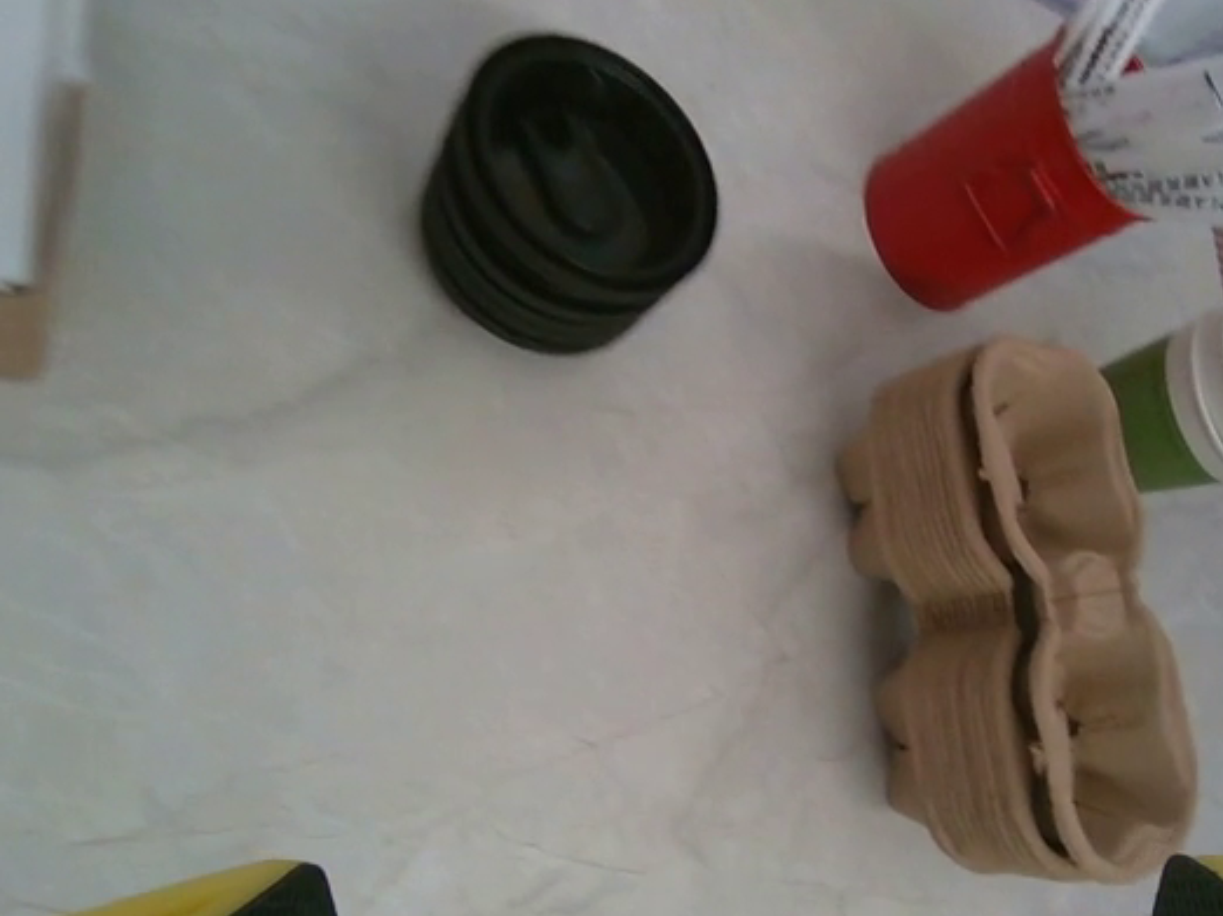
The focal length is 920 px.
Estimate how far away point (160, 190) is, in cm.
27.9
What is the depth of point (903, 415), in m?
0.366
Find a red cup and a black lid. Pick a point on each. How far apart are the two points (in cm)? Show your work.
Red cup: at (992, 193), depth ≈ 41.4 cm
Black lid: at (570, 204), depth ≈ 30.2 cm
Difference in the image plane ≈ 17.7 cm
Depth difference = 41.4 - 30.2 = 11.2 cm
Distance = √(difference in the image plane² + depth difference²) = √(17.7² + 11.2²) = 20.9 cm
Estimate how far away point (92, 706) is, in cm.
24.8
